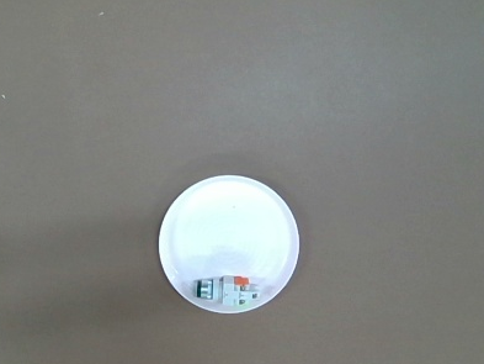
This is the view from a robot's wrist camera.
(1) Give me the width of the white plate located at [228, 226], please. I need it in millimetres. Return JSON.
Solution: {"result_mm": 187}
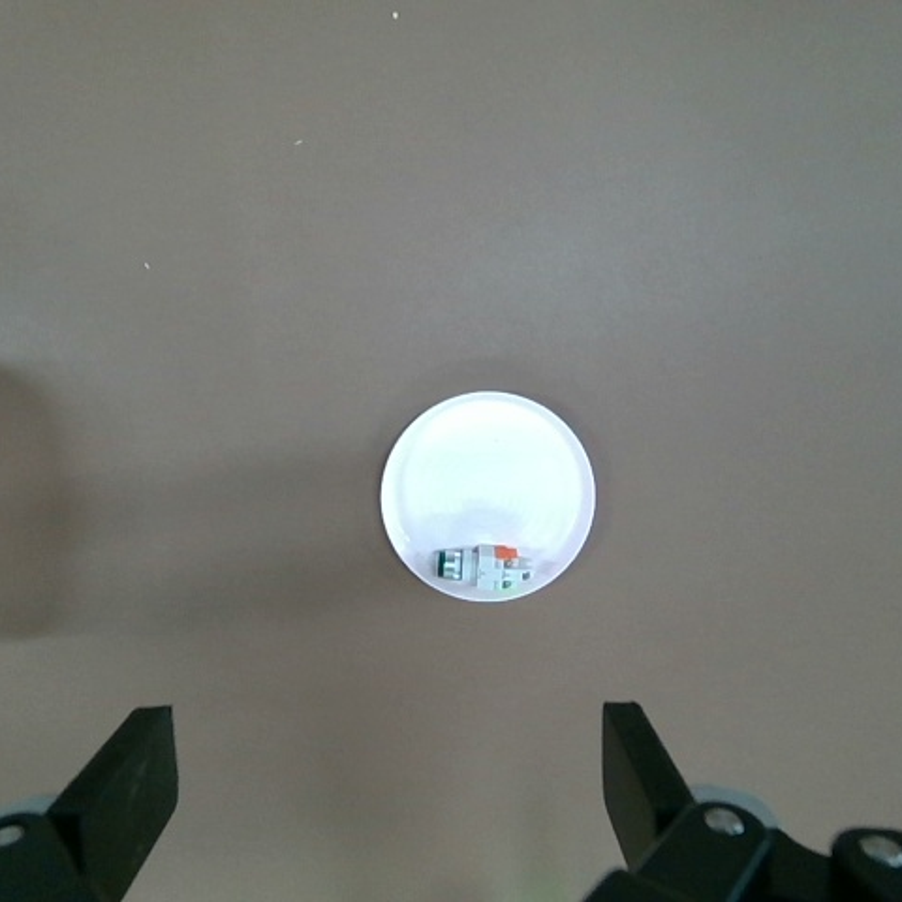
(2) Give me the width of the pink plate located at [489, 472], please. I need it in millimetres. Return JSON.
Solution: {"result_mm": 186}
